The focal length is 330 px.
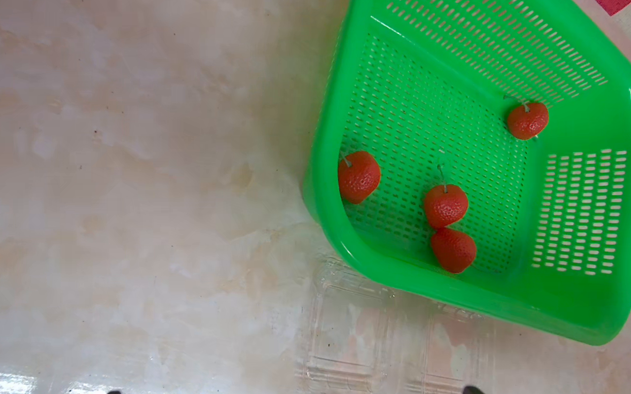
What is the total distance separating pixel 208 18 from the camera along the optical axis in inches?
10.27

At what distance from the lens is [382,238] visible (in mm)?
320

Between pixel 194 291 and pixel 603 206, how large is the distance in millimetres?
415

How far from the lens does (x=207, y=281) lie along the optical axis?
244 mm

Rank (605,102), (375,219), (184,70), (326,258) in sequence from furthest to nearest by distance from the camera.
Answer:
(605,102)
(375,219)
(326,258)
(184,70)

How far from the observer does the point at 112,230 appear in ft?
0.708

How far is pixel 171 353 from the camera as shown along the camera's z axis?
0.227 metres

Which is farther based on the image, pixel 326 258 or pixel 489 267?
pixel 489 267

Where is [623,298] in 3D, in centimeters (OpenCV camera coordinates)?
(29.4, 9.3, 33.5)

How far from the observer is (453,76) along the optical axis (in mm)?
374

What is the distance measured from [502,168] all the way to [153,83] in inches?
15.06

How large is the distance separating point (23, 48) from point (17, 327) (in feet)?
0.549

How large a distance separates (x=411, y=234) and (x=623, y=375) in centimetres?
48.0

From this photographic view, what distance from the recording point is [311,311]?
0.284 metres

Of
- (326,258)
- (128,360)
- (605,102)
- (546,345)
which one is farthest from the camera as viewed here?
(546,345)

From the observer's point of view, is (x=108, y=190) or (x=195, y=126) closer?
(x=108, y=190)

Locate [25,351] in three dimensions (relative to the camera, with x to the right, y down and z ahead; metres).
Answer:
(-0.184, 0.092, 0.186)

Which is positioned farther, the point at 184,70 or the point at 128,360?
the point at 184,70

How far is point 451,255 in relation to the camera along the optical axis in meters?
0.323

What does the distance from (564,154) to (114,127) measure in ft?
1.546

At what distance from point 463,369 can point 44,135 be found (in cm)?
43.9

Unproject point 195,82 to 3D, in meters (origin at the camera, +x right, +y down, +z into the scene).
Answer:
(-0.094, -0.082, 0.252)

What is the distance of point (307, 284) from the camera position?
28.4 cm
